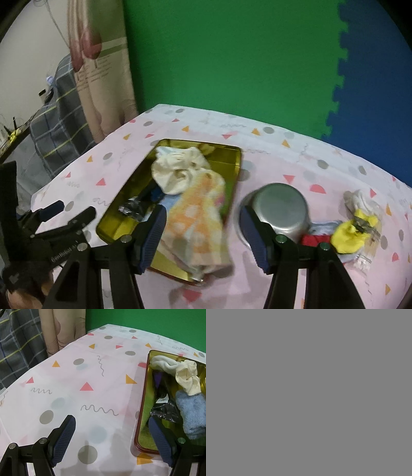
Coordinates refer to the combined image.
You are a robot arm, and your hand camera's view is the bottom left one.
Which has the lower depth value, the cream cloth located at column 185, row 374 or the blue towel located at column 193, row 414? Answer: blue towel
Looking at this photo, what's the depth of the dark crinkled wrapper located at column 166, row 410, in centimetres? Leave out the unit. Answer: 15.5
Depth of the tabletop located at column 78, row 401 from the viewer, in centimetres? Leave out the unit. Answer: 23.0
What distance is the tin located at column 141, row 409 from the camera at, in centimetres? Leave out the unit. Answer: 15.8
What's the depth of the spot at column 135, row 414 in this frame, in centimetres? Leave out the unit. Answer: 20.5
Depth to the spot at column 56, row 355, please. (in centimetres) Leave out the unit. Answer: 35.4
